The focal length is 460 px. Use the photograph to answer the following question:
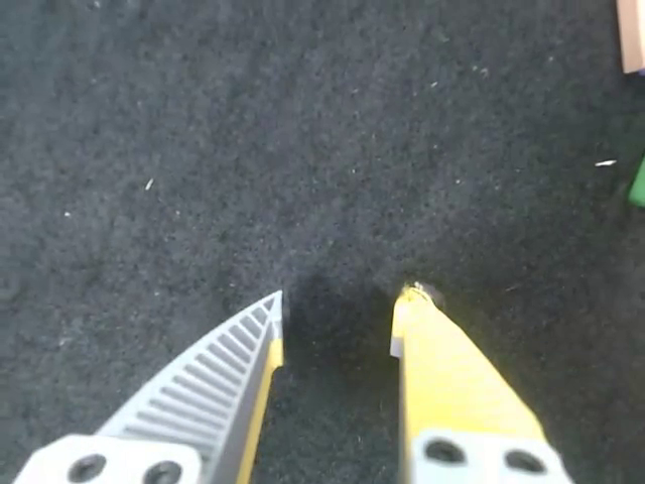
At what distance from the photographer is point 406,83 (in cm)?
12.0

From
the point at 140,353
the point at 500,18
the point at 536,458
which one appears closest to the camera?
the point at 536,458

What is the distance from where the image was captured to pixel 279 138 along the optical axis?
124 mm

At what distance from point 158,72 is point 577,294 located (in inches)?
5.13

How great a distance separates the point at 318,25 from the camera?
0.387 feet

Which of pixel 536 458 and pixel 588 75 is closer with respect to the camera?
pixel 536 458

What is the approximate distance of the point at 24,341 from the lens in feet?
0.45

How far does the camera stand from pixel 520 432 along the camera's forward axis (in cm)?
8.0

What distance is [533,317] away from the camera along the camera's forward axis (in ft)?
0.43

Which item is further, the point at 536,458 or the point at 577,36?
the point at 577,36

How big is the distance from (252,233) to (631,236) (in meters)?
0.10

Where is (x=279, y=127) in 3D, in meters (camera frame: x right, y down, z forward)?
(-0.009, -0.029, 0.123)

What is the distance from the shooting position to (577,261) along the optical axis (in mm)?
128

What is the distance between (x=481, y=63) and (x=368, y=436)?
0.11m

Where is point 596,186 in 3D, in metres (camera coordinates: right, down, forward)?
(0.077, -0.013, 0.124)

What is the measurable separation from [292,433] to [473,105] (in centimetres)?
10.8

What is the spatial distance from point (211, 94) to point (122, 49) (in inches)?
0.99

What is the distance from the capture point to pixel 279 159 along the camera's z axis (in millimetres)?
125

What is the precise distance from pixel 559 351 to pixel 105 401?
0.14 meters

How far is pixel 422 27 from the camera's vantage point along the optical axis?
0.12 metres

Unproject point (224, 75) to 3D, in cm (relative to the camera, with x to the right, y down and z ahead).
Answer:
(-2.3, -4.2, 12.1)

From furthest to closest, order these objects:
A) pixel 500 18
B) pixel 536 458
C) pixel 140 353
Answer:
pixel 140 353 > pixel 500 18 > pixel 536 458

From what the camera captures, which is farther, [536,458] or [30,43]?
[30,43]
